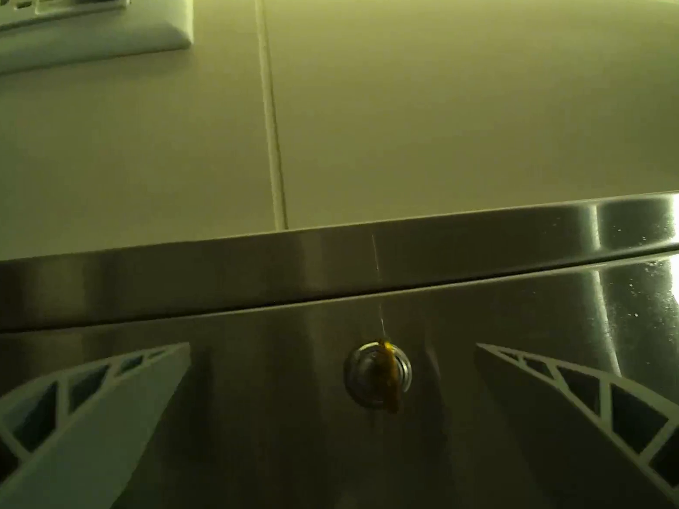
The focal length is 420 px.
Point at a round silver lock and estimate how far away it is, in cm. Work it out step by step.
Position in the image: (366, 374)
Edge pixels: (346, 359), (408, 390)
Size in pixels = sqrt((408 - 346)**2 + (390 - 359)**2) = 69 px
Real size ~ 2.3 cm
Depth = focal length * real size / size in pixels = 420 * 2.3 / 69 = 14.0 cm
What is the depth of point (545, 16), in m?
0.194
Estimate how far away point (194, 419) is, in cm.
13.1
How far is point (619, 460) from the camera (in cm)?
6.0
